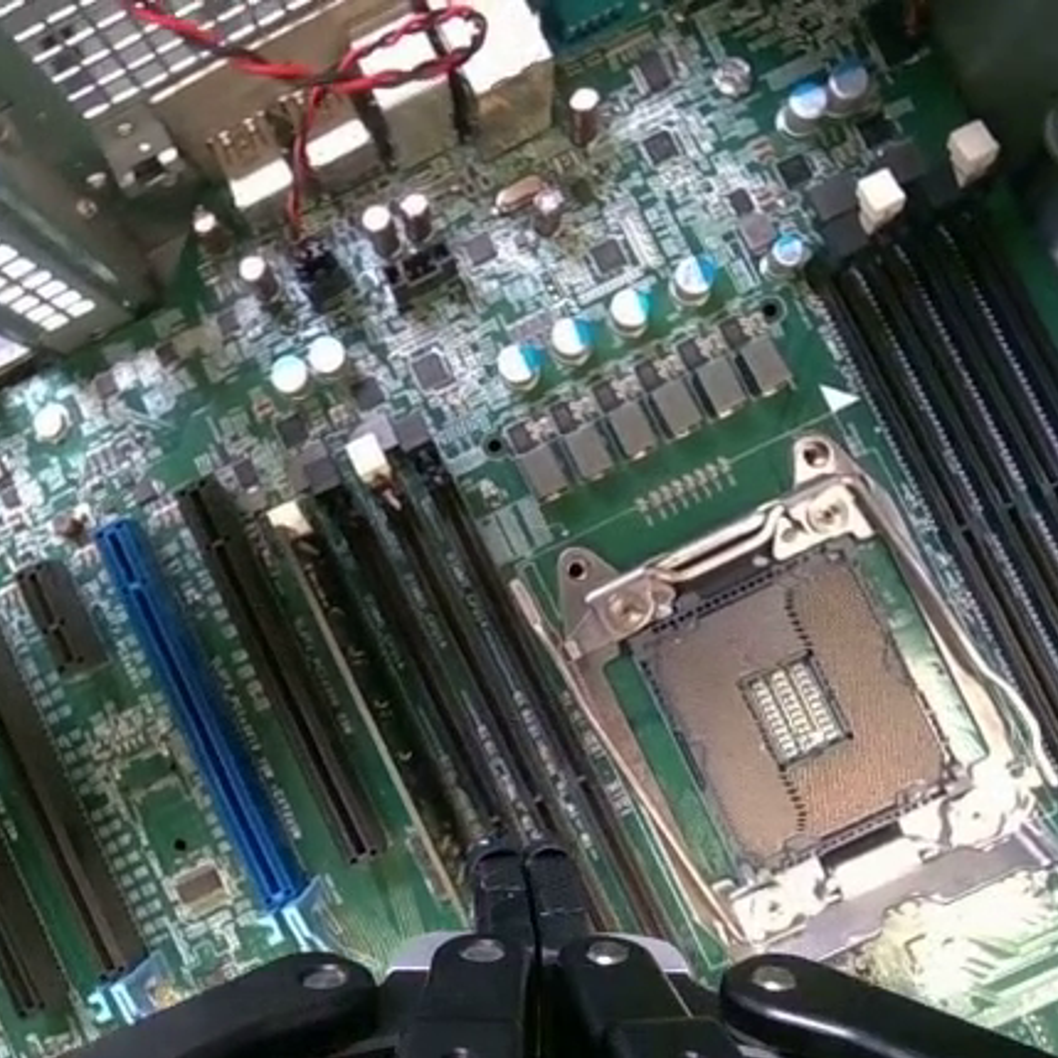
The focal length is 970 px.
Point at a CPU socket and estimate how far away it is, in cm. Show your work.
Pixel: (797, 704)
Edges: (708, 533), (897, 877)
Size in pixels = √((897 − 708)² + (877 − 533)²) = 393 px
True size ≈ 8.0 cm
Depth = focal length × true size / size in pixels = 970 × 8.0 / 393 = 19.7 cm
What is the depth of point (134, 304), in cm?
21.6
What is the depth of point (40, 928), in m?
0.217
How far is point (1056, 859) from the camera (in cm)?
19.8
